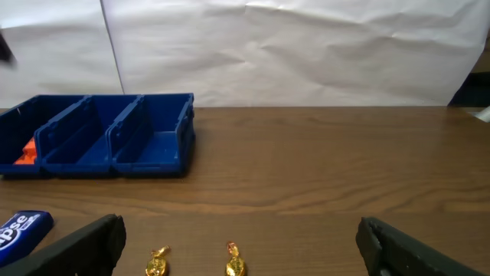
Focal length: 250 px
Input: Suppose this photo were printed on window glass so it reads correctly from indoors. Seen from indoors, is the gold-wrapped candy at 235,265 to the left or right of the blue candy pack at 27,226?
Output: right
Input: If the blue candy pack at 27,226 were slid right in the camera's view with the gripper held still, would the two get closer?
Output: yes
